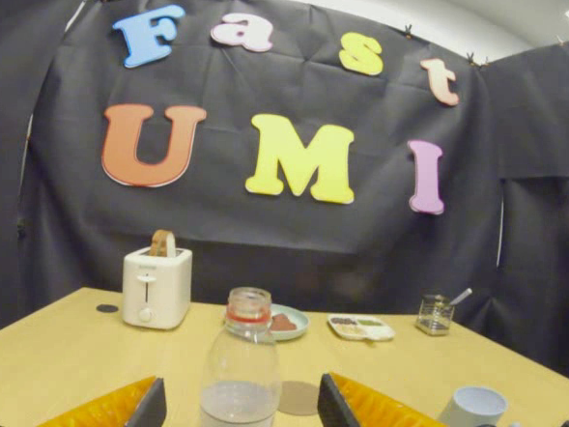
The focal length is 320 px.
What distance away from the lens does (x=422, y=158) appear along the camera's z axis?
1.053m

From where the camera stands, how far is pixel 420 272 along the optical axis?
3.348 ft

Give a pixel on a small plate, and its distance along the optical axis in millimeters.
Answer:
(288, 322), 676 millimeters

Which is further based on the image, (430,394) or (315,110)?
(315,110)

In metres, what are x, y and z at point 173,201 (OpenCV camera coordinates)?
(-0.312, -0.046, 0.861)

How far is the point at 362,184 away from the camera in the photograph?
99.6cm

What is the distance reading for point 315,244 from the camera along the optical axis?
93.8 centimetres

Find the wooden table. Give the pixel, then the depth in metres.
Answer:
(40, 365), 0.315 metres

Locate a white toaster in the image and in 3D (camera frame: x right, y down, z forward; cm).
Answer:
(156, 286), at (-25.2, 16.1, 57.5)

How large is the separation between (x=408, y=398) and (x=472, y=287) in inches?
35.42

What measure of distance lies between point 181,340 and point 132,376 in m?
0.171

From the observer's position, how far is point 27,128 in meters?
0.686

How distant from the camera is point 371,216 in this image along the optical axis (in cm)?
98.4

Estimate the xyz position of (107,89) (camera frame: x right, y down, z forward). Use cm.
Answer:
(-54.5, -49.3, 84.3)

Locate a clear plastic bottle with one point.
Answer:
[239,394]

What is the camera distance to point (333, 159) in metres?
0.982

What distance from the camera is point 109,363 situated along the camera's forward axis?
38.1 centimetres

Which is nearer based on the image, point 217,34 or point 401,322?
point 401,322

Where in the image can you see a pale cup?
[472,407]

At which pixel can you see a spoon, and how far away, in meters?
(461, 298), 0.747 meters

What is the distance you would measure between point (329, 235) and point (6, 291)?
1003 mm

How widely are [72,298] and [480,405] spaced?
0.903 metres

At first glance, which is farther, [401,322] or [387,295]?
[387,295]
